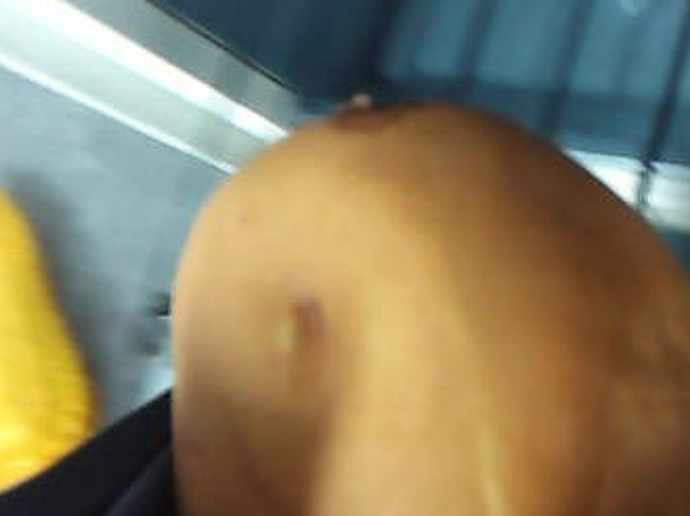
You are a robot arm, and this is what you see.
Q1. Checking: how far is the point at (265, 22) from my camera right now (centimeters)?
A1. Maybe 23.8 centimeters.

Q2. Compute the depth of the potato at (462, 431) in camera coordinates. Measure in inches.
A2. Its depth is about 2.8 inches.

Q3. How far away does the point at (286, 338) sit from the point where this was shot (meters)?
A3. The depth is 0.082 meters.

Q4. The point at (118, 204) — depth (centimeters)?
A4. I'd say 36.8 centimeters.

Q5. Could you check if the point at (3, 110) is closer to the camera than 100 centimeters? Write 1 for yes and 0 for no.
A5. 1

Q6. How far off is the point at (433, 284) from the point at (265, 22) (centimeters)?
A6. I get 17.6 centimeters.

